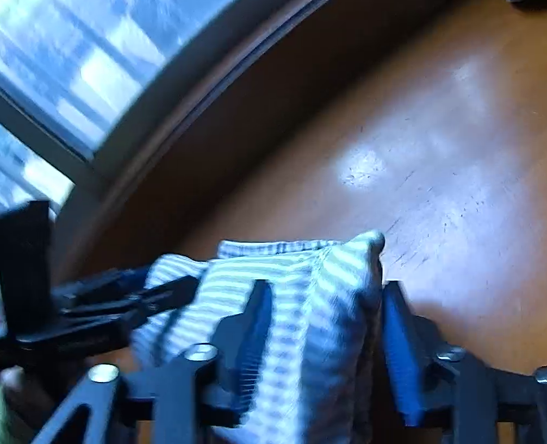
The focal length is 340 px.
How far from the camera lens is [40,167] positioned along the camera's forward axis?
0.51 metres

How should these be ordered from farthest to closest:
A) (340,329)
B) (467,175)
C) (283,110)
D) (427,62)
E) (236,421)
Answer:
(283,110)
(427,62)
(467,175)
(340,329)
(236,421)

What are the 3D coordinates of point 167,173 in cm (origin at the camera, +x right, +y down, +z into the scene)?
(-14.6, -6.3, 44.0)

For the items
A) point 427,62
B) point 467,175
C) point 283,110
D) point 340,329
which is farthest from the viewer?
point 283,110

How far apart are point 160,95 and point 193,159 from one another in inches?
4.53

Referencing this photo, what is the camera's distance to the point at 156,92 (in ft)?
1.45

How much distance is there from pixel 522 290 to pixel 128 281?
0.27 metres

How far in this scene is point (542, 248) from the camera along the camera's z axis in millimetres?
140

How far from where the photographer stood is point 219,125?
0.41m

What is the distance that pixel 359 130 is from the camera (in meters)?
0.31

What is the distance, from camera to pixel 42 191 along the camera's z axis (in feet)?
1.77

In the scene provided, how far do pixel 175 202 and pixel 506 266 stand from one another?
1.376 ft

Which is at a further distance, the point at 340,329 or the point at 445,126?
the point at 445,126

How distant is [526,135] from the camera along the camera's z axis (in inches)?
6.82

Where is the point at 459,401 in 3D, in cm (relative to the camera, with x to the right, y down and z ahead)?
(4.2, 4.4, 6.2)

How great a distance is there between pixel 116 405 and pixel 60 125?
0.53m

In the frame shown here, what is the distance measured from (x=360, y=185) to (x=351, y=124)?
8.4 centimetres

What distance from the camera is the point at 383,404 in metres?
0.16

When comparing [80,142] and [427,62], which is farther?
[80,142]

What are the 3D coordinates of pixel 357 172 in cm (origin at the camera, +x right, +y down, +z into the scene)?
(7.2, -4.3, 28.0)

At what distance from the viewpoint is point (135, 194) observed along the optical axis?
1.465 ft

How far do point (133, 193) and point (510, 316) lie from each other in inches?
17.83

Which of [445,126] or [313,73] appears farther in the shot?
[313,73]
